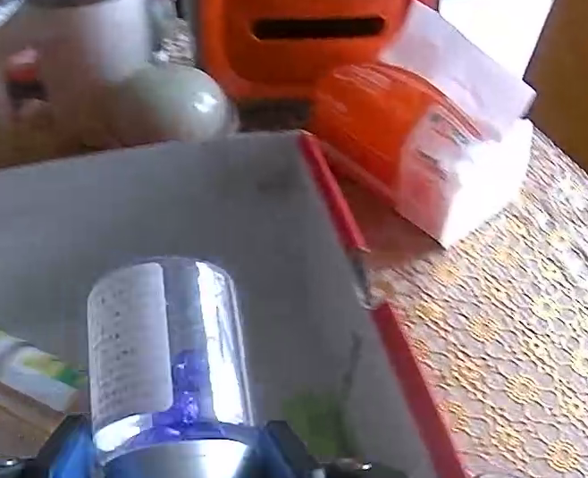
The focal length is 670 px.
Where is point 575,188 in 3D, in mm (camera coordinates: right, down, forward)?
(217, -40, 479)

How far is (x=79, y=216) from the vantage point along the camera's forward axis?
1.057 ft

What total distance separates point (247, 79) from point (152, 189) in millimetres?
196

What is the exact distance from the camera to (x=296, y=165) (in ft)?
1.088

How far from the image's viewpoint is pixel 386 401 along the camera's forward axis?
0.244 meters

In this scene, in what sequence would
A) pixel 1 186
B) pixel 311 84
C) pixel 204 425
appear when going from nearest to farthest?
pixel 204 425 → pixel 1 186 → pixel 311 84

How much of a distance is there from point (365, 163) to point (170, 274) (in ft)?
1.010

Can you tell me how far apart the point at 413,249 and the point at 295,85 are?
0.163m

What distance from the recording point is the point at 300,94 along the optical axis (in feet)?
1.650

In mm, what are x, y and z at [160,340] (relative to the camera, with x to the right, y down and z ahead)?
(-27, 21, 132)

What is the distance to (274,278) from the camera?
37.8cm

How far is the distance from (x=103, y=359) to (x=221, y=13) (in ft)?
1.220

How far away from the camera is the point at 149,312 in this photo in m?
0.137

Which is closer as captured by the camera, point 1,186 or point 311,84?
point 1,186

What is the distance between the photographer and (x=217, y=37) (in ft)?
1.528

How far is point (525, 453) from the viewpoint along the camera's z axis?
31.7 centimetres

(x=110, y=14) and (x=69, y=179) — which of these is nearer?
(x=69, y=179)
